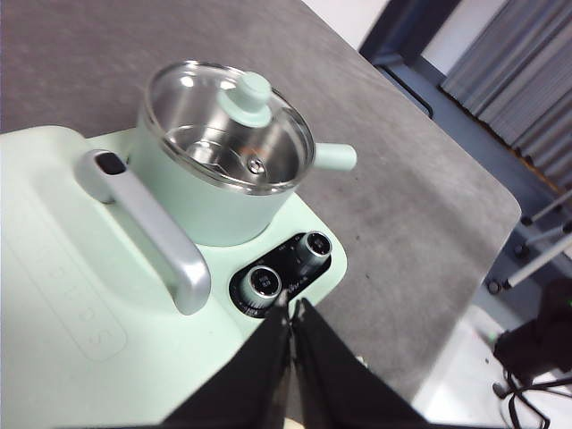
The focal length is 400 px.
Seen in the photo, is the smooth green knob positioned left or right of the chrome handle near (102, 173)?
1. right 2. left
-> 1
To end up at the chrome handle, should the steel pot near (227, 185) be nudged left or right?
1. left 2. right
-> 1
Would the gripper, opening to 2.6 inches, be too small for the smooth green knob?
1. Yes 2. No
-> 2
In the frame, which way do you look from the smooth green knob to find the steel pot near (227, 185): down or up?
1. up 2. down
-> 2
